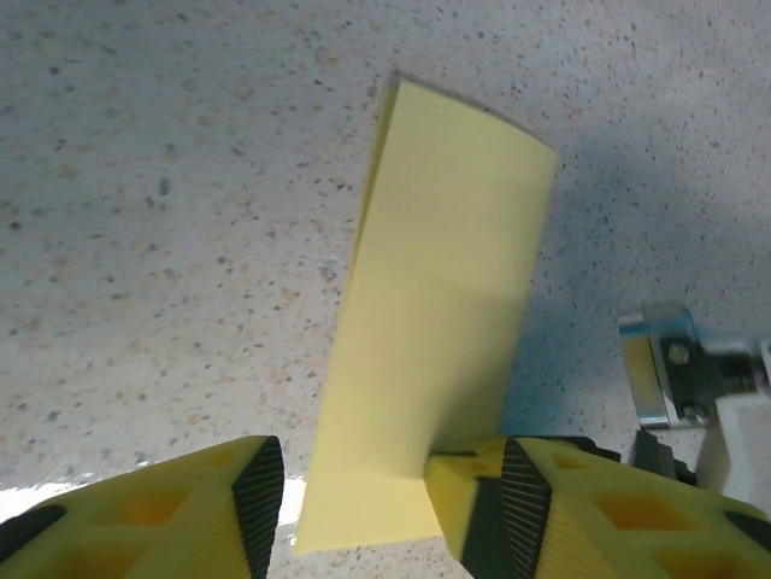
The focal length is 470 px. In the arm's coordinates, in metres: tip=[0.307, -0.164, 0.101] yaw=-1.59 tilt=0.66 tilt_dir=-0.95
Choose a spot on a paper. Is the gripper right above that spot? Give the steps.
Paper: pixel (447, 265)
Where the gripper would land: (261, 361)
Gap right in the picture ≈ 0.083 m
Gap up in the picture ≈ 0.033 m
Picture right, in the arm's axes = (cos(yaw), sin(yaw)) = (cos(-1.59), sin(-1.59)) = (-0.019, -1.000)
Picture up, in the arm's axes = (-sin(yaw), cos(yaw)) = (1.000, -0.019)
Move = gap right × picture right + gap up × picture up = 0.083 × (-0.019, -1.000) + 0.033 × (1.000, -0.019) = (0.031, -0.084) m
New position = tip + move = (0.307, -0.164) + (0.031, -0.084) = (0.338, -0.248) m
Distance to move = √(0.031² + (-0.084)²) = 0.090 m
Lined up (within 0.02 m)? 0.090 ≥ 0.02, so no
